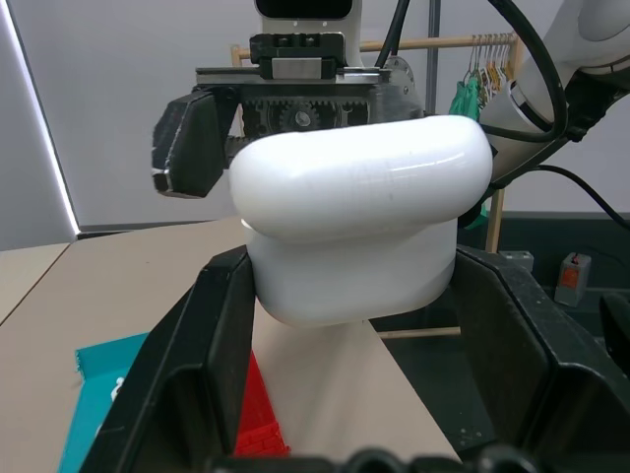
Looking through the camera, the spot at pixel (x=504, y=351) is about 69 millimeters away.
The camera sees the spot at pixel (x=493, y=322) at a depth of 74 millimeters.
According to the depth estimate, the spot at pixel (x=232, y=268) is 87 millimeters from the camera.
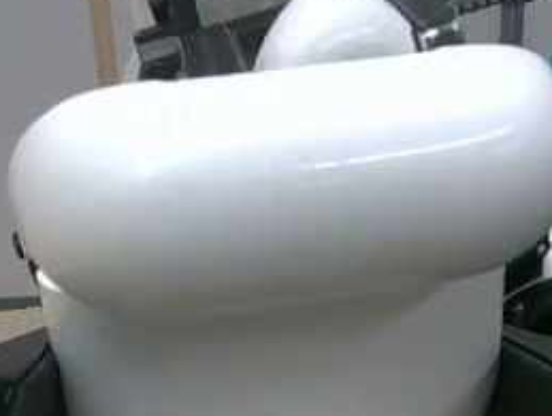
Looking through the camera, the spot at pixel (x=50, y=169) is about 72 millimeters away.
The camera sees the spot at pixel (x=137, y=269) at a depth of 71 millimeters.
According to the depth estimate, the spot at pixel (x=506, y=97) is 76 millimeters from the camera.
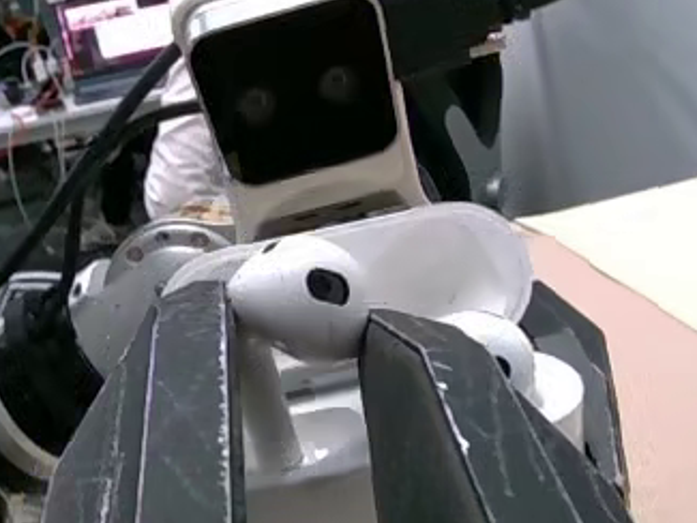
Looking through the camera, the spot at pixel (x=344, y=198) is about 198 millimeters away.
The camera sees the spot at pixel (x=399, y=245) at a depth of 128 millimeters.
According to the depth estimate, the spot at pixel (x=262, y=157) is 190 millimeters from the camera.
